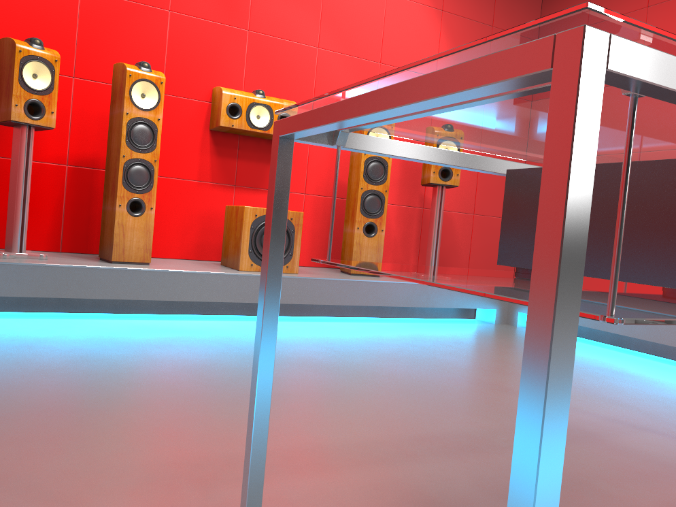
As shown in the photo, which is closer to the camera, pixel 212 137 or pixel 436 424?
pixel 436 424

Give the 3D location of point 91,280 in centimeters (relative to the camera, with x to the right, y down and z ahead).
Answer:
(-115, 12, 282)

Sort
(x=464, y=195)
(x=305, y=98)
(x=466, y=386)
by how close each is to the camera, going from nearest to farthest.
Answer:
(x=466, y=386)
(x=305, y=98)
(x=464, y=195)

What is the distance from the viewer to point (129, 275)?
2892mm

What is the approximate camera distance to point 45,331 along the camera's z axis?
2491mm

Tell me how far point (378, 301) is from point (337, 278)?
31cm

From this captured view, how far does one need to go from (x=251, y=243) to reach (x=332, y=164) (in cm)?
114

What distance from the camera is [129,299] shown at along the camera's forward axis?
9.52 ft

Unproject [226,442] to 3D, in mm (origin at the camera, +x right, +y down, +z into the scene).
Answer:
(-264, 448, 1436)

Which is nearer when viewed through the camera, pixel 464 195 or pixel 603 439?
pixel 603 439

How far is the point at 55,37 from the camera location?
3.37 m

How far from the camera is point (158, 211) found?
146 inches

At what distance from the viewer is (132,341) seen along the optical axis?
8.00 ft

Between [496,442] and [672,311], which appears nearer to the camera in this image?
[672,311]

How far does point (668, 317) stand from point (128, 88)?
118 inches

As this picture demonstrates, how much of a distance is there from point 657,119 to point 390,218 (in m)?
3.80

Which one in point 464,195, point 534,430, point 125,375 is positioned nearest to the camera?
point 534,430

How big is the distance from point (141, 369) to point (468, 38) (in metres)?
3.77

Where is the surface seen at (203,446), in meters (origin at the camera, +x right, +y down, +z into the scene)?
(-0.31, 0.45, 1.39)

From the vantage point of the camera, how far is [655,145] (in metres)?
0.85

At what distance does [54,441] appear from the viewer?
1.34 meters

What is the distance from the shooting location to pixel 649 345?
334 cm

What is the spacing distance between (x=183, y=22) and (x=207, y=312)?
1.79 m
